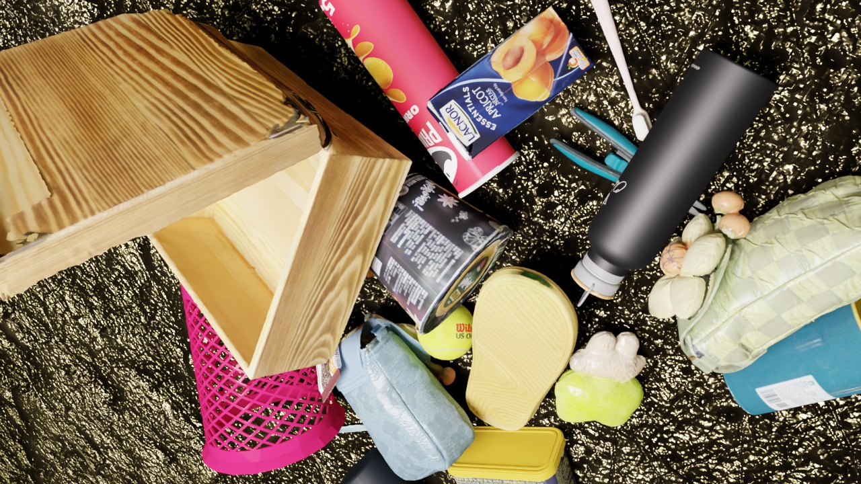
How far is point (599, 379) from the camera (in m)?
0.605
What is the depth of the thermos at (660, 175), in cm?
50.9
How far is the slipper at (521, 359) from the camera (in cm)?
64.6
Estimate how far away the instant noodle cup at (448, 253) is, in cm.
61.0
